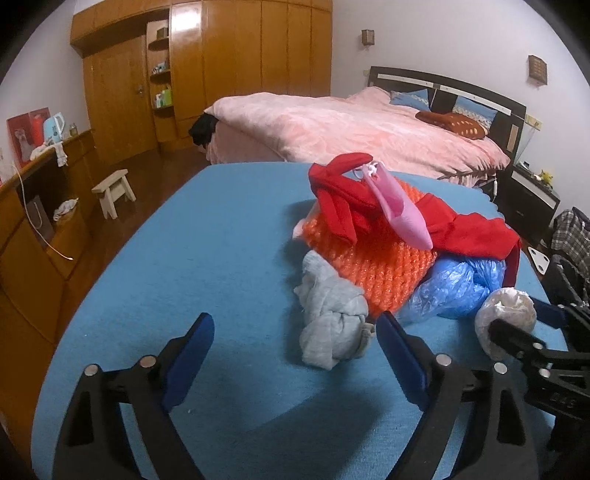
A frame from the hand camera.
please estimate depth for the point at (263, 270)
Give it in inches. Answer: 7.9 inches
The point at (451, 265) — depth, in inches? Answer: 6.1 inches
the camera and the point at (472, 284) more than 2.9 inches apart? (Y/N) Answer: Y
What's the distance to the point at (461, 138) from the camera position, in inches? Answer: 38.0 inches
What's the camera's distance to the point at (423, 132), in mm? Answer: 731 millimetres
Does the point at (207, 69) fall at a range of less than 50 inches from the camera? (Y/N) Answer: N
